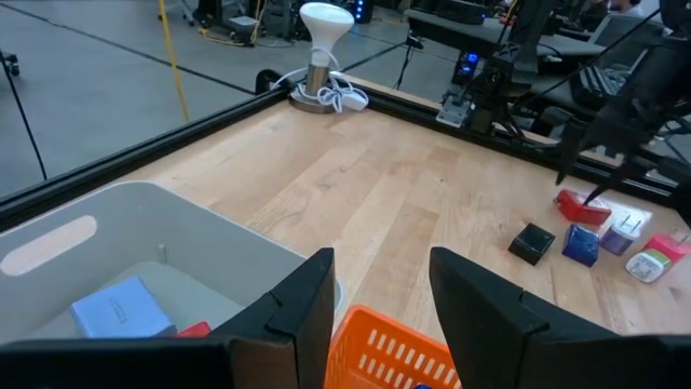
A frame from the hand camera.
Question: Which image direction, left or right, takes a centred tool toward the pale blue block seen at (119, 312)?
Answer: left

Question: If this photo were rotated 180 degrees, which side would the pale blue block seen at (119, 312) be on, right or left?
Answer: right

